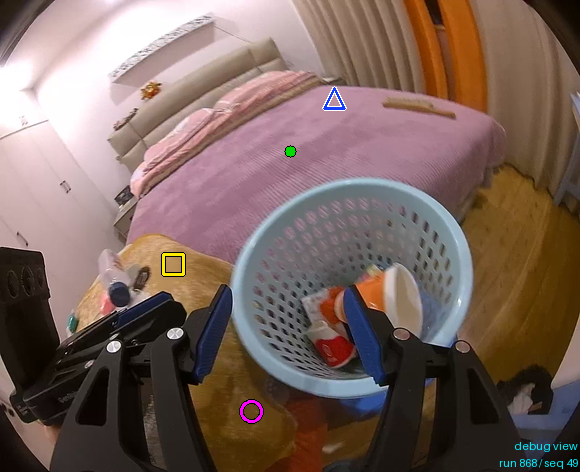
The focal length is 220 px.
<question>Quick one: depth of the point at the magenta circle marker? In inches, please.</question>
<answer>7.7 in</answer>
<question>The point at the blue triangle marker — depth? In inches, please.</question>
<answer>45.1 in</answer>
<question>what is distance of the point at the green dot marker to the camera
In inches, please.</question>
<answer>32.4 in</answer>
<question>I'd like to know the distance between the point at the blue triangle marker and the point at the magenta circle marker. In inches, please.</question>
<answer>56.5 in</answer>
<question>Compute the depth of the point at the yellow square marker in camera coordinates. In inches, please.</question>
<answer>11.7 in</answer>
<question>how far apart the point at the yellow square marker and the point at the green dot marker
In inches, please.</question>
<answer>26.2 in</answer>
